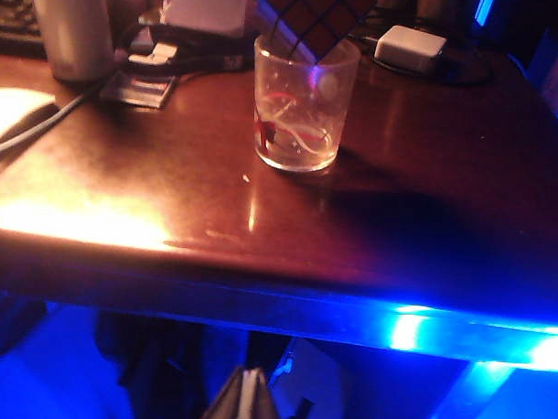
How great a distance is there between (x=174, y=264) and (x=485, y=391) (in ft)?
1.018

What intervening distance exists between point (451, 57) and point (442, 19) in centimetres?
7.6

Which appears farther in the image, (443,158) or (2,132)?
(443,158)

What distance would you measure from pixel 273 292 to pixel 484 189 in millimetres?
205

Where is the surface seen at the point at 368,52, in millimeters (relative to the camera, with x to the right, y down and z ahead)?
(123, -217, 572)

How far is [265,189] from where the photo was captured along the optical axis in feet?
1.062

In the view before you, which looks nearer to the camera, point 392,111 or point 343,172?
point 343,172

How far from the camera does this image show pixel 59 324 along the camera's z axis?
991mm

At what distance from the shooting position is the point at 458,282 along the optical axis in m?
0.266

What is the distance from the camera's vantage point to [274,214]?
30.3 centimetres

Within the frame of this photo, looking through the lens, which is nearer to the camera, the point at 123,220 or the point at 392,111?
the point at 123,220

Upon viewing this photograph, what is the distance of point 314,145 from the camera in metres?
0.329

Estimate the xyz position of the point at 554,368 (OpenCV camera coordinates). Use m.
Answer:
(0.184, 0.106, 0.272)

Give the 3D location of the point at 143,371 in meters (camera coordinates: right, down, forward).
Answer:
(-0.272, 0.326, 0.846)

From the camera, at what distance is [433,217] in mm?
314

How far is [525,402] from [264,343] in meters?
0.681

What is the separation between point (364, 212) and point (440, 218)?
0.058 m

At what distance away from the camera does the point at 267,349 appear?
2.521ft

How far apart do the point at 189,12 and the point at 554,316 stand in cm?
47.8

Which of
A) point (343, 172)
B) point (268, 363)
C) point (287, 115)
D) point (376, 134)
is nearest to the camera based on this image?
point (287, 115)

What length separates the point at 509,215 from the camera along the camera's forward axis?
321mm

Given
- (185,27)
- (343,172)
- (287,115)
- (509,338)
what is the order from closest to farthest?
(509,338)
(287,115)
(343,172)
(185,27)

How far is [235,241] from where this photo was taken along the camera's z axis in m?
0.279
